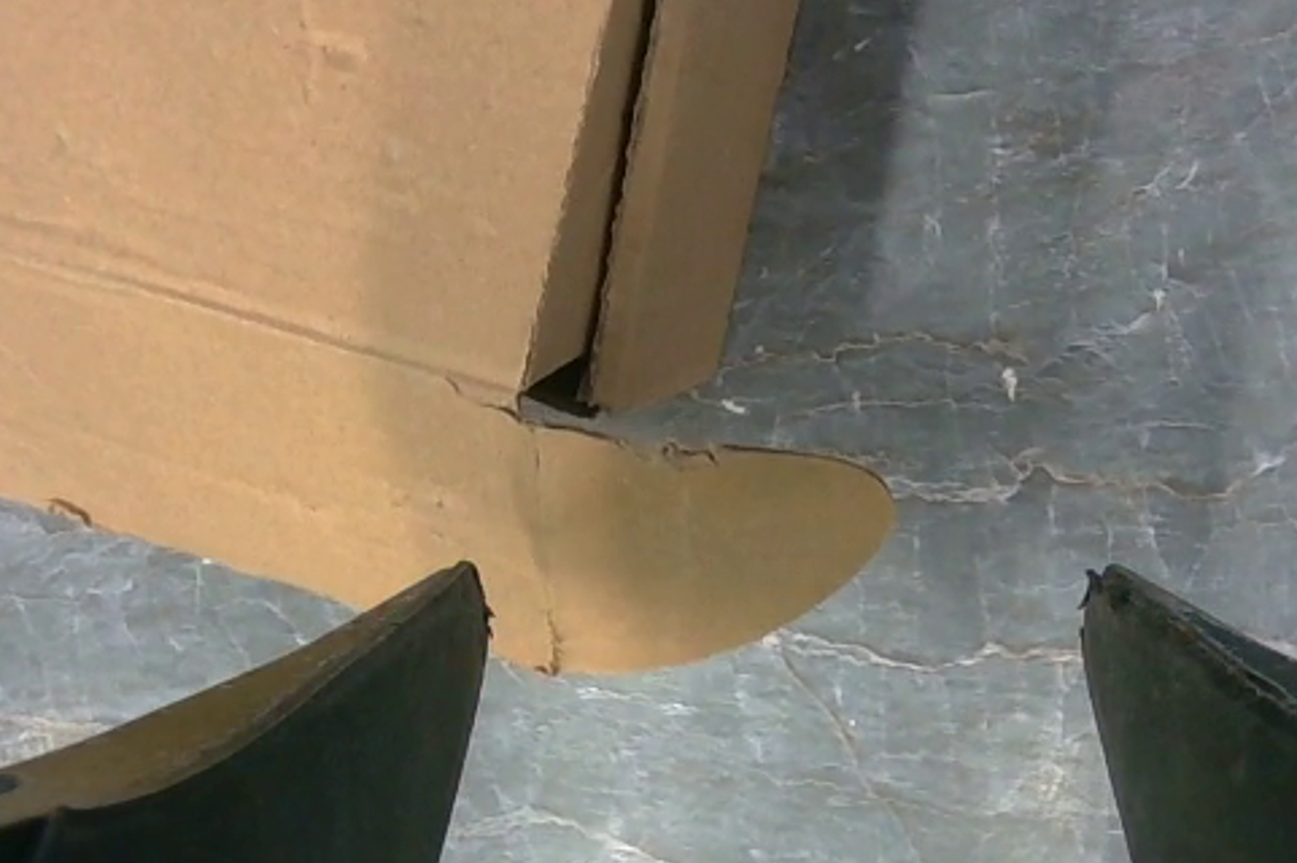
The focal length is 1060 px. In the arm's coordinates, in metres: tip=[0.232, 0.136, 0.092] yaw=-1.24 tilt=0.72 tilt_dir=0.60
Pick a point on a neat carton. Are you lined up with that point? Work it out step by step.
Neat carton: at (341, 136)
Where the gripper would land, going straight down: (797, 570)
Offset right in the image ≈ -0.061 m
Offset up in the image ≈ 0.064 m
Image right, in the arm's axes = (cos(yaw), sin(yaw)) = (cos(-1.24), sin(-1.24)) = (0.325, -0.946)
Image up, in the arm's axes = (-sin(yaw), cos(yaw)) = (0.946, 0.325)
Move = offset right × image right + offset up × image up = -0.061 × (0.325, -0.946) + 0.064 × (0.946, 0.325) = (0.041, 0.079) m
Target = tip + move = (0.232, 0.136) + (0.041, 0.079) = (0.273, 0.215) m
Length of the move = √(0.041² + 0.079²) = 0.089 m
Lined up (within 0.02 m)? 0.089 ≥ 0.02, so no
